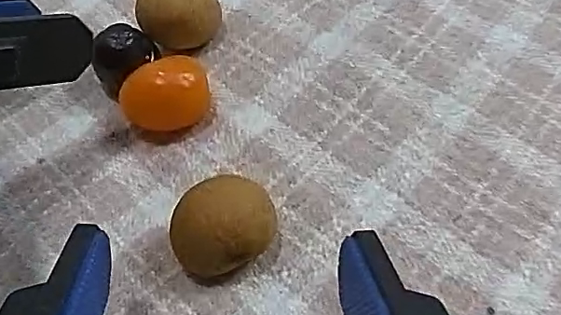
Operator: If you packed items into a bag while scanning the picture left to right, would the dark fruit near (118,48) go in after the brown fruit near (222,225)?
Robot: no
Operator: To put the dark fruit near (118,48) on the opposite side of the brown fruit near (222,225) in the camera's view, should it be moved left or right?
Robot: right
